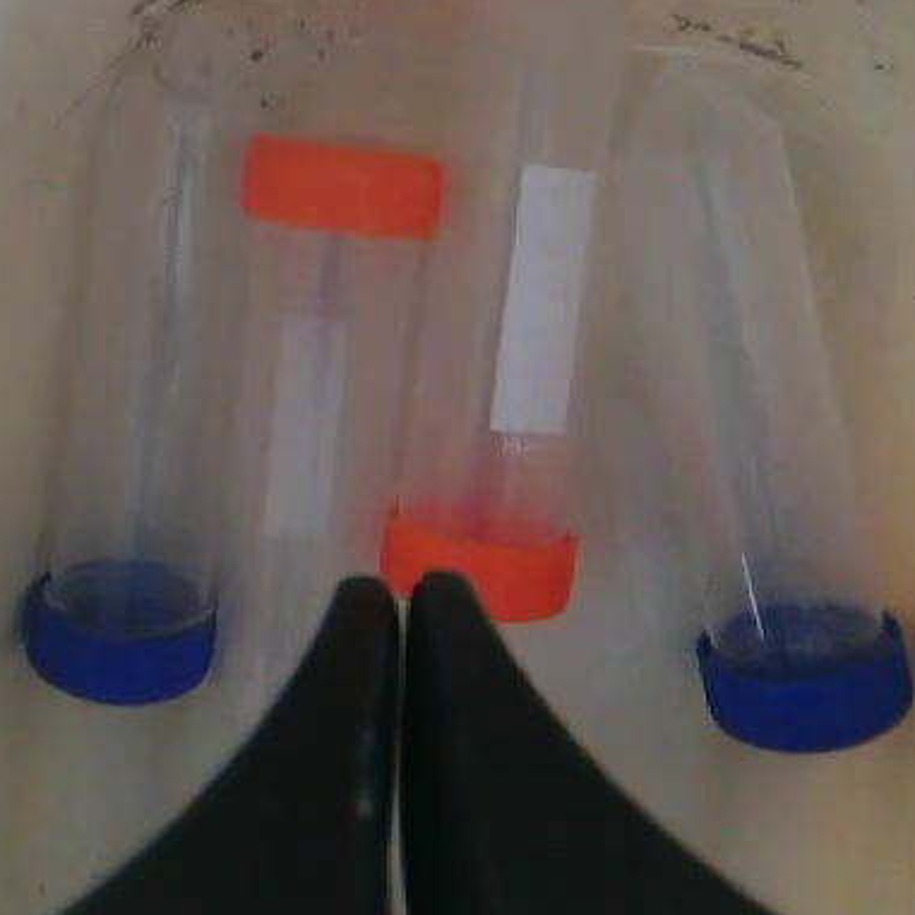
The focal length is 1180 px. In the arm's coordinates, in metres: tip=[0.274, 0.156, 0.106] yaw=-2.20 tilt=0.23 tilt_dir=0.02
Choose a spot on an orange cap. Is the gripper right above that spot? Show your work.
Orange cap: pixel (373, 193)
Spot straight below the gripper: (472, 445)
Error right in the picture ≈ -0.017 m
Error up in the picture ≈ 0.044 m
Picture right, in the arm's axes = (cos(yaw), sin(yaw)) = (cos(-2.20), sin(-2.20)) = (-0.589, -0.808)
Picture up, in the arm's axes = (-sin(yaw), cos(yaw)) = (0.808, -0.589)
Move = error right × picture right + error up × picture up = -0.017 × (-0.589, -0.808) + 0.044 × (0.808, -0.589) = (0.046, -0.012) m
Goal = tip + move = (0.274, 0.156) + (0.046, -0.012) = (0.320, 0.144) m
Length of the move = √(0.046² + (-0.012)²) = 0.048 m
Lined up (within 0.02 m)? 0.048 ≥ 0.02, so no
